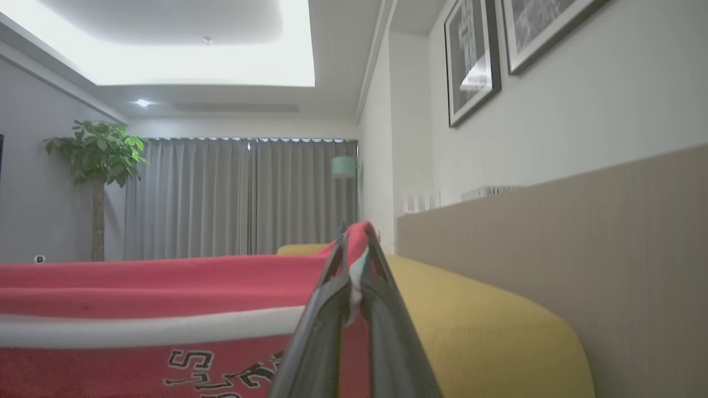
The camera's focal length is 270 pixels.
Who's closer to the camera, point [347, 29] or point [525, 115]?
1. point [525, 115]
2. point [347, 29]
1.

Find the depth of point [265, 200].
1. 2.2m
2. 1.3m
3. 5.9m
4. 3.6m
4.

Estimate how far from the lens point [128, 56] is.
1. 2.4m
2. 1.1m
1.

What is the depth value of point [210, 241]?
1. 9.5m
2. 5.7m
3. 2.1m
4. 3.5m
4.

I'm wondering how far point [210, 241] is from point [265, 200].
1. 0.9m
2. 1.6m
1.

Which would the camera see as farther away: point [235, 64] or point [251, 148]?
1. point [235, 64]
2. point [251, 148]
2.

